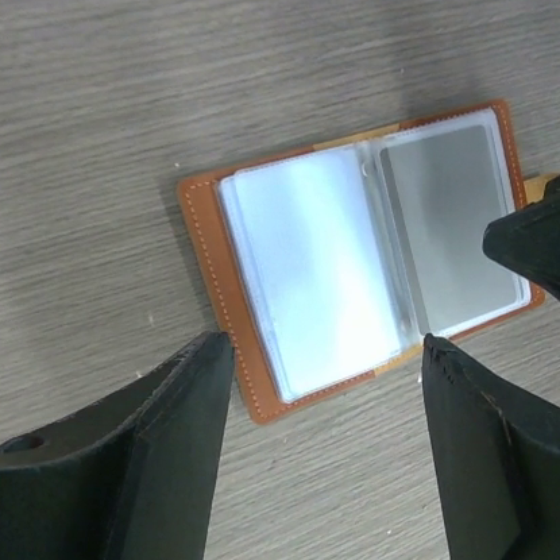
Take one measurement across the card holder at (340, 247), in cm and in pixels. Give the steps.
Physical span ≈ 10.0 cm
Opposite edges: (339, 140), (398, 362)
Span in the image = √((398 - 339)² + (362 - 140)²) = 230 px
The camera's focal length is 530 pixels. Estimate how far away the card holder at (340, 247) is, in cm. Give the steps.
Depth = focal length · physical span / span in the image = 530 · 10.0 / 230 = 23.0 cm
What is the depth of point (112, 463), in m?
0.069
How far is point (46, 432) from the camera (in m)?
0.080
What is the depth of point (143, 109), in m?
0.201
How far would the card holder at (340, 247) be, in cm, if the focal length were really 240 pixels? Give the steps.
Depth = focal length · physical span / span in the image = 240 · 10.0 / 230 = 10.4 cm
